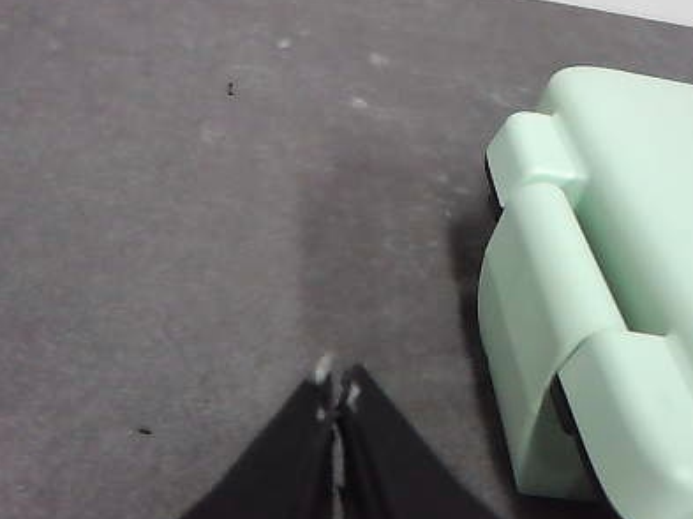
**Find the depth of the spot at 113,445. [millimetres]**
It's roughly 250 mm from the lens.

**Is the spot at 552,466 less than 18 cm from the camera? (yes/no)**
no

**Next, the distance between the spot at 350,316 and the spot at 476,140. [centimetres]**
The distance is about 18.4 cm.

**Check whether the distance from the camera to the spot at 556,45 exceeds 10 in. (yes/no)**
yes

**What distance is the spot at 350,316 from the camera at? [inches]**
Roughly 12.5 in from the viewpoint.

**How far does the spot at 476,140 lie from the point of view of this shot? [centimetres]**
Around 45.9 cm.

